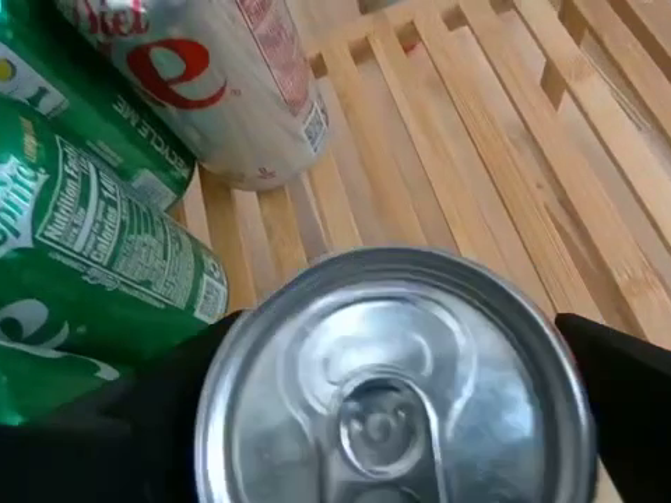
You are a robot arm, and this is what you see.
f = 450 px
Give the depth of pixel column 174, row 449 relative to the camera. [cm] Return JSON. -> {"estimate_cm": 7.1}
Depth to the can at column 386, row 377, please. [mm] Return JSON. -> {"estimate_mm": 70}
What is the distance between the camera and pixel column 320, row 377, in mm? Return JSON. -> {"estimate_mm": 74}
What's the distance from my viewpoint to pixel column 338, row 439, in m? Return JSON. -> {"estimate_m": 0.069}
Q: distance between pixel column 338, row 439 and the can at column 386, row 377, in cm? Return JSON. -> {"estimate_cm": 1.2}
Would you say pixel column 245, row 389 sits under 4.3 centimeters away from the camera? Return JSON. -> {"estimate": false}
